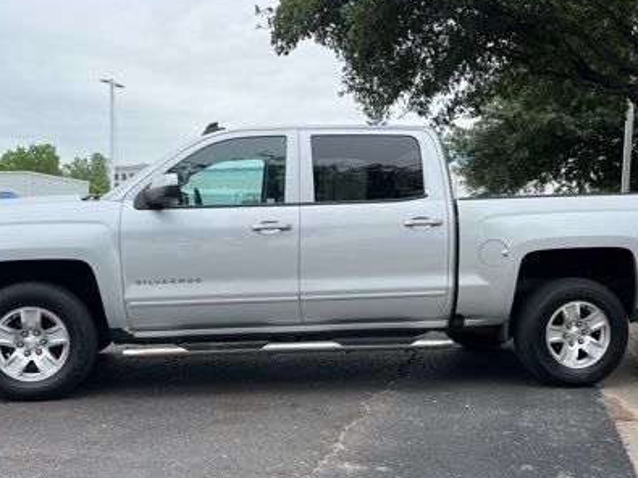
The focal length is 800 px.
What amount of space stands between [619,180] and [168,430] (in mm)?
26262

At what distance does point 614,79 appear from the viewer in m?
11.6

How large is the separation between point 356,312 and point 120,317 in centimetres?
177

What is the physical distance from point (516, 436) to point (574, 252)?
6.34 ft

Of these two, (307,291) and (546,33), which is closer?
(307,291)

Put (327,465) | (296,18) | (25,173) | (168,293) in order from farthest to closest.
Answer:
(25,173)
(296,18)
(168,293)
(327,465)

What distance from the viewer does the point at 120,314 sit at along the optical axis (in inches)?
230

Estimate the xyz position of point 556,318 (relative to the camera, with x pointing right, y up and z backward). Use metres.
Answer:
(1.84, -0.62, -6.20)

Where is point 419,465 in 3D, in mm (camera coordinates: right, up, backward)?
(562, -1273, -4409)

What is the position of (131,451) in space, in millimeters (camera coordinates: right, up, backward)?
(-1123, -1273, -4669)

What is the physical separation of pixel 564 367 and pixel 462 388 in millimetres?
792

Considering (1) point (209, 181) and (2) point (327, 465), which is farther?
(1) point (209, 181)

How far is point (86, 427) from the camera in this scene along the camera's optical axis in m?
5.19

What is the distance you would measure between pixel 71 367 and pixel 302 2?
18.7ft

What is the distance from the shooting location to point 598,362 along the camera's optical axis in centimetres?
618

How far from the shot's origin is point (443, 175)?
617cm

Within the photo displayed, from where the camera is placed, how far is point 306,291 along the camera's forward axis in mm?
5909

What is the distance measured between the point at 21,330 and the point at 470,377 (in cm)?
363

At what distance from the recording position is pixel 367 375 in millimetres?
6792

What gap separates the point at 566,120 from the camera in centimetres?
2473

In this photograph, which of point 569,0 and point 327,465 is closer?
point 327,465

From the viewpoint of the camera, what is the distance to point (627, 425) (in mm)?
5269

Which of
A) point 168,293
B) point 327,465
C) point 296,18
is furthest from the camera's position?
point 296,18
